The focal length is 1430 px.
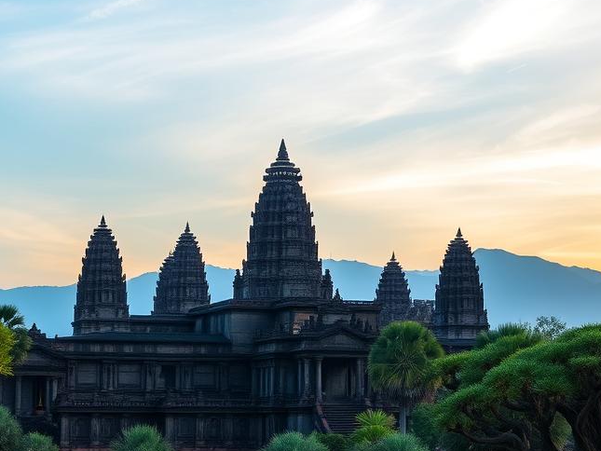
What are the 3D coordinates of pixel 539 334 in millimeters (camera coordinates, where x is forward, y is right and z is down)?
(55625, 9256, 4254)

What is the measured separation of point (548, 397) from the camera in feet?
135

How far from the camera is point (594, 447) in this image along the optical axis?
41.3m

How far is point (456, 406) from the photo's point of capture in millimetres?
42473

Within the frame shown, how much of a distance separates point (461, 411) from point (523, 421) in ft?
8.80

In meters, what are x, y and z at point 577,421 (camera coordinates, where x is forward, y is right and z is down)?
(40.73, 7.87, 5.58)

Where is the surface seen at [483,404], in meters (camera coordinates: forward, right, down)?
(41.74, 5.33, 5.24)

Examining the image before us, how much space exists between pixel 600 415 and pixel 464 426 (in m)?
4.35

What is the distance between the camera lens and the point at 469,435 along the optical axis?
140 feet

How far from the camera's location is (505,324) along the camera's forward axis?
2436 inches

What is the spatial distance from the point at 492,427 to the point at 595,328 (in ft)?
14.1

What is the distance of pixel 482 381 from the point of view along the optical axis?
42.7 m

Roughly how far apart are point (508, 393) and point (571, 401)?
2.26 metres

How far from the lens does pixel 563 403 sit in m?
41.5

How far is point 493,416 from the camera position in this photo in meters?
44.2

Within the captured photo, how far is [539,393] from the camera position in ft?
134
